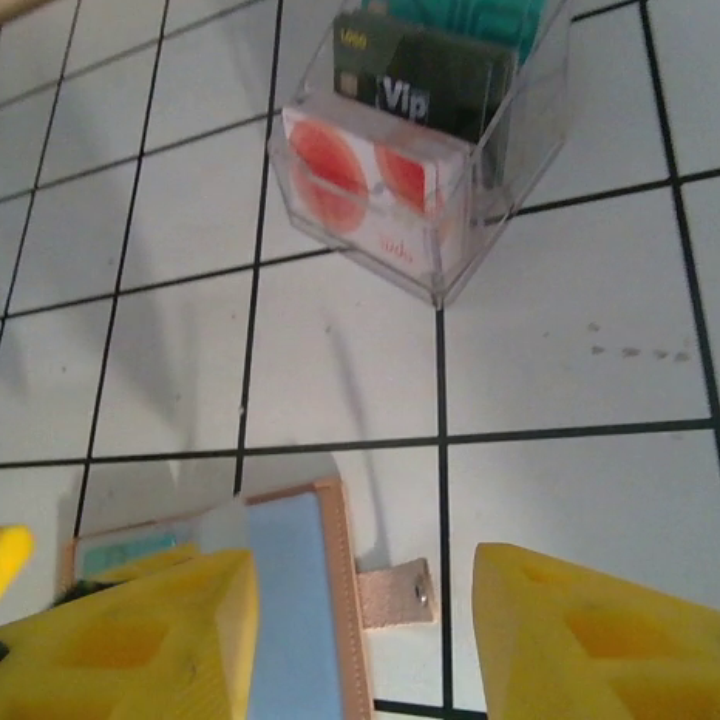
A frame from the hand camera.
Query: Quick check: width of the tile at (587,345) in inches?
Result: Approximately 3.7 in.
